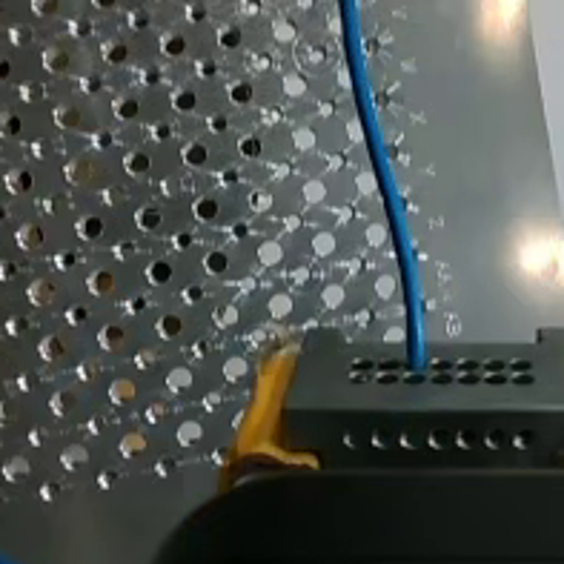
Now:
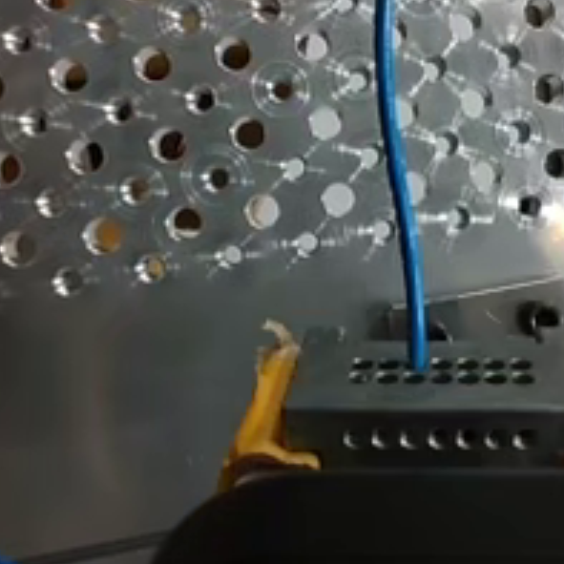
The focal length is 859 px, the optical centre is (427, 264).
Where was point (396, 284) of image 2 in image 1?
hidden
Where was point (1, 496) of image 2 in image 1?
out of view
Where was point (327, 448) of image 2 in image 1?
on the gripper
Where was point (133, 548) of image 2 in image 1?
out of view
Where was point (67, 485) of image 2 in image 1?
out of view
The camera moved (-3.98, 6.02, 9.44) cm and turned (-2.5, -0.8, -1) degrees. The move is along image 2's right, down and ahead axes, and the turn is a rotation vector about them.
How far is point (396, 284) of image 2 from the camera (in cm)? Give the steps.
Same point in image 1: hidden, so can't triangulate
Depth ~ 22.8 cm
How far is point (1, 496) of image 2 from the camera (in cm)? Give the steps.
Same point in image 1: out of view, so can't triangulate
Depth ~ 21.8 cm
